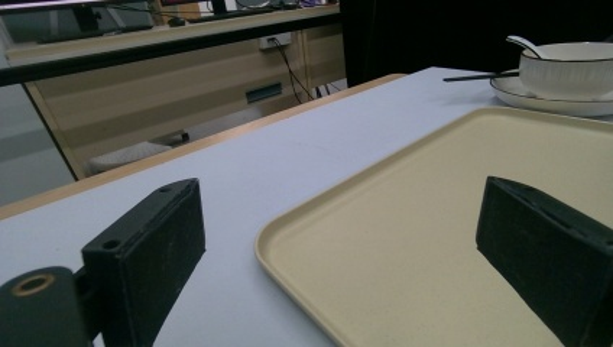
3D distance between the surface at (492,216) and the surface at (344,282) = 13.3 cm
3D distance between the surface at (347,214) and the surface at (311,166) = 10.1 cm
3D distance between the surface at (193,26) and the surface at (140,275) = 126.9 cm
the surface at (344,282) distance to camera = 20.4 cm
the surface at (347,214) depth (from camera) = 26.5 cm
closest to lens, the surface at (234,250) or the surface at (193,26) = the surface at (234,250)
